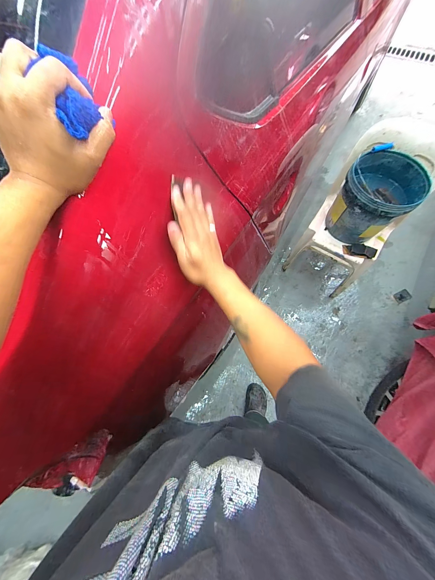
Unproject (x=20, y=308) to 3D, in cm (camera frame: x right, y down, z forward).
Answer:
(-27.5, 2.6, 30.3)

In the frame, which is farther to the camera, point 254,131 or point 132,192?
point 132,192

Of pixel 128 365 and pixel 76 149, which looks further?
pixel 128 365

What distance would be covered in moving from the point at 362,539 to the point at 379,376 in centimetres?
147.8

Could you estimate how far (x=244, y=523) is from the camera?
0.576 feet

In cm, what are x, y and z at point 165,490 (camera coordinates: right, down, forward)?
(-5.6, 21.6, 23.4)

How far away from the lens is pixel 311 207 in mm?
1851

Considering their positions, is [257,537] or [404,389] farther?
[404,389]

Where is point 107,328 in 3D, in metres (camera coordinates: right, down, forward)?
(-0.189, 0.065, 0.371)

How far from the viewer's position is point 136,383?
23.89 inches

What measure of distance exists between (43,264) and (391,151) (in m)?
1.384

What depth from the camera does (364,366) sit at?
132.9 centimetres

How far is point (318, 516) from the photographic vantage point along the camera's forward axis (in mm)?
168

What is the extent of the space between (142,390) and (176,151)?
0.701m

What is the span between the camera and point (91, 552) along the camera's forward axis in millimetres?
192

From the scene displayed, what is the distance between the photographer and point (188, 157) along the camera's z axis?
25.83 inches

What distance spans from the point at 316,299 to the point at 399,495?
140.9 centimetres

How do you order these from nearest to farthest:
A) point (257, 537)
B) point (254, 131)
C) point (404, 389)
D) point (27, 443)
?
point (257, 537)
point (27, 443)
point (254, 131)
point (404, 389)

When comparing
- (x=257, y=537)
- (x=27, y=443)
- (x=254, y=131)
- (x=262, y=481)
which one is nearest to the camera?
(x=257, y=537)

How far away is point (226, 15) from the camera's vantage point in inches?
15.87

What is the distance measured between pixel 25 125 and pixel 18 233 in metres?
0.106

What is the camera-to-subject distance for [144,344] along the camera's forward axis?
0.423m

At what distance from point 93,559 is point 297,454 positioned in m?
0.203
